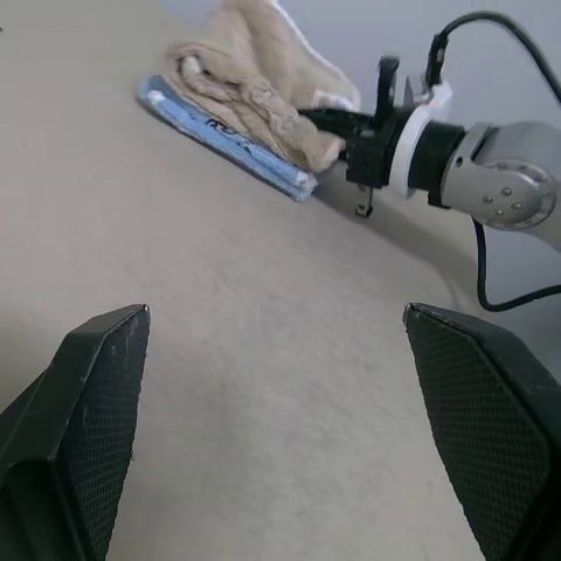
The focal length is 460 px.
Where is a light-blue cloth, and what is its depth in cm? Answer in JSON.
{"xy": [222, 138], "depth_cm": 36.4}
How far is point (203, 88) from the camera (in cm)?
34.8
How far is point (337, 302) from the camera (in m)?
0.286
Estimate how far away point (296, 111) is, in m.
0.346
